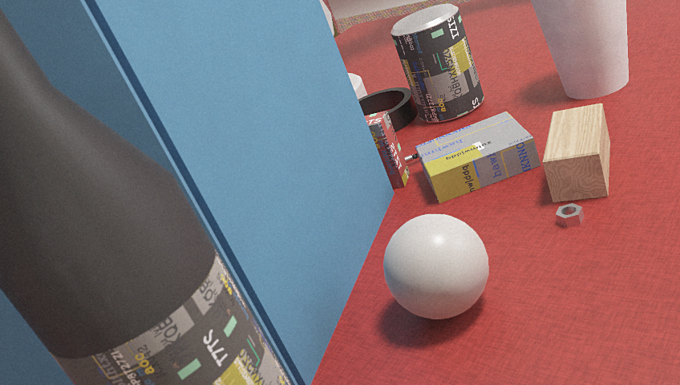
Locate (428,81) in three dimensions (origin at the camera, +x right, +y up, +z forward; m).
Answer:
(0.093, 0.116, 0.646)

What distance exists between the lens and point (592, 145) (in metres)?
0.442

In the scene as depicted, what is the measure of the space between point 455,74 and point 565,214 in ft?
0.803

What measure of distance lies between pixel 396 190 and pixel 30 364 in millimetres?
347

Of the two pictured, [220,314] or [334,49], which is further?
[334,49]

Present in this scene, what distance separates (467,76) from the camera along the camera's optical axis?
0.648 m

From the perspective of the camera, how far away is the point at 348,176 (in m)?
0.492

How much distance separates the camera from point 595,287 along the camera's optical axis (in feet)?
1.227

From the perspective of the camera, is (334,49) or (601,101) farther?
(601,101)

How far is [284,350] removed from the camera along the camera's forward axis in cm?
37.7

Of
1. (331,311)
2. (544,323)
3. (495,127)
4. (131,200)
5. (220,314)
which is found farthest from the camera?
(495,127)

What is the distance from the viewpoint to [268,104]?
0.402m

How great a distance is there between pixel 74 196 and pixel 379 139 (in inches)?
14.67

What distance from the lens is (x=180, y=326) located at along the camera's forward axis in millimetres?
232

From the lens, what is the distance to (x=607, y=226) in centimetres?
41.9

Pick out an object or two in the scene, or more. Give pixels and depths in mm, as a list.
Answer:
- ball (435, 266): 363 mm
- box (477, 156): 513 mm
- block (577, 154): 439 mm
- can (438, 63): 634 mm

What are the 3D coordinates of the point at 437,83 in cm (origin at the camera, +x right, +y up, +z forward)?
(10.2, 11.4, 64.4)

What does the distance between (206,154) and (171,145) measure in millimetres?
25
